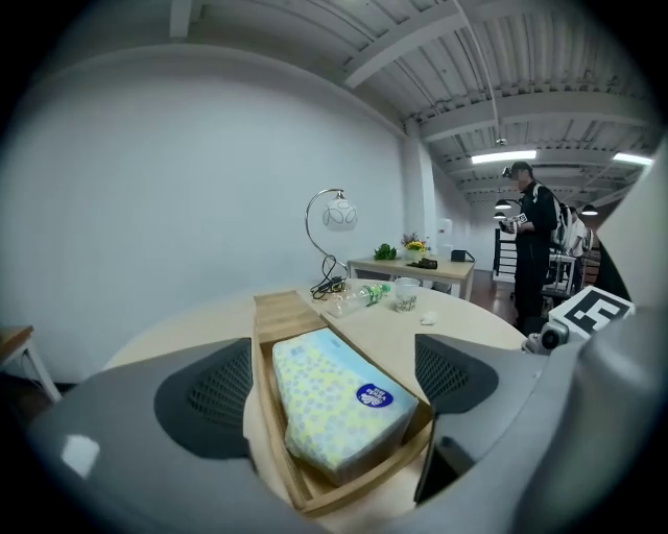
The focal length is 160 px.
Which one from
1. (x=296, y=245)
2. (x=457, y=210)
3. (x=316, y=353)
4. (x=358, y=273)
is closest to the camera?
(x=316, y=353)

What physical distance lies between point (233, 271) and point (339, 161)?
1362mm

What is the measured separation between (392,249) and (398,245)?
732 mm

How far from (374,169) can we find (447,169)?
9.914ft

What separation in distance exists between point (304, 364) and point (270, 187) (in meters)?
1.23

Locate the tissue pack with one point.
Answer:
(339, 402)

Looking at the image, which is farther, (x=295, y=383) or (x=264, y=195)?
(x=264, y=195)

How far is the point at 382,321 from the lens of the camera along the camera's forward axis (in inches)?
15.06

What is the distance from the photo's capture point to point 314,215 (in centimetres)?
129.7

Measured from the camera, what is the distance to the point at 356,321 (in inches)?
15.41

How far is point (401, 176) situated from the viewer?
6.835ft

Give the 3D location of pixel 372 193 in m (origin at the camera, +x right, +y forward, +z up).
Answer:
(0.409, 1.715, 0.835)

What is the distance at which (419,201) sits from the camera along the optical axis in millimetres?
2099

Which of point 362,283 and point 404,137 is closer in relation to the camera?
point 362,283

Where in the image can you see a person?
(532, 251)

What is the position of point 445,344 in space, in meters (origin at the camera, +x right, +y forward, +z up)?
(0.050, 0.060, -0.037)

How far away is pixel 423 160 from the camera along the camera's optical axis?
1.99 metres

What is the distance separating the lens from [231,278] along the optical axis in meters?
0.96

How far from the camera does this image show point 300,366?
134mm
